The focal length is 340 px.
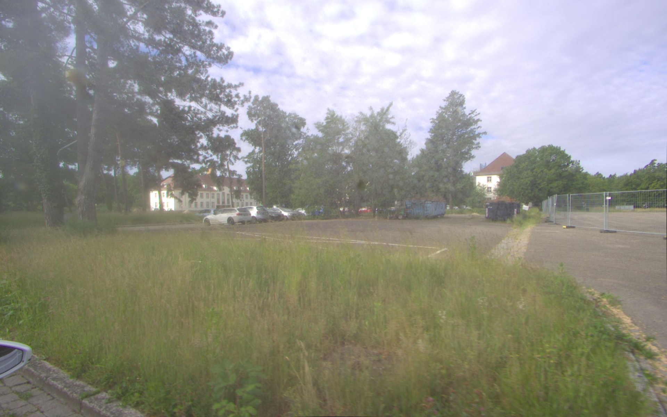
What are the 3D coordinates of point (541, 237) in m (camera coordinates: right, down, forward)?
(9.42, 0.99, 15.48)

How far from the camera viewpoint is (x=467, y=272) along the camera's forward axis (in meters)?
5.13

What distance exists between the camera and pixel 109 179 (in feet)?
258

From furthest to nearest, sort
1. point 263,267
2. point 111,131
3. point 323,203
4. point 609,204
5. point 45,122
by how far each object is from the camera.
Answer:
point 323,203 → point 111,131 → point 609,204 → point 45,122 → point 263,267

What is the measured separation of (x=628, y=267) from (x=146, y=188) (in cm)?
8703

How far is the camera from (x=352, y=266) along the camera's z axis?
5.32 meters

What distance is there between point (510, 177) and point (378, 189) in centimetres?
4998

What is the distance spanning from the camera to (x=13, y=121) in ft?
61.1

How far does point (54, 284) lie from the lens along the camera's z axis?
4.90 metres

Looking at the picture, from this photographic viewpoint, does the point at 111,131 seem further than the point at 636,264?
Yes

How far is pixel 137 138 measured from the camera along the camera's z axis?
21388 mm

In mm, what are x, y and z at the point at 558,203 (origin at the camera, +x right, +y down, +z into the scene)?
(15185, -739, 23031)

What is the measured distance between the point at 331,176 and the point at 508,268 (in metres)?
28.7

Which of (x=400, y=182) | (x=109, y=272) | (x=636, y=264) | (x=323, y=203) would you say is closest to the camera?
(x=109, y=272)

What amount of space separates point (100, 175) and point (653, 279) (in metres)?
20.1

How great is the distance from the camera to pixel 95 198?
15999mm

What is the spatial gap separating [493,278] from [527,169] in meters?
74.3

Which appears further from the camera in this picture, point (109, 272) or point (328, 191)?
point (328, 191)

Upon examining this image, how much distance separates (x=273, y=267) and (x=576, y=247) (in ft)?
36.5

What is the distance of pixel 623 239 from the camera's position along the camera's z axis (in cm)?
1448

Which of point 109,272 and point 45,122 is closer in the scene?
point 109,272

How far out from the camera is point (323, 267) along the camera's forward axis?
17.8ft

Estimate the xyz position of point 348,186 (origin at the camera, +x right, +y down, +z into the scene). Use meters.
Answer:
(1.53, -2.78, 34.71)
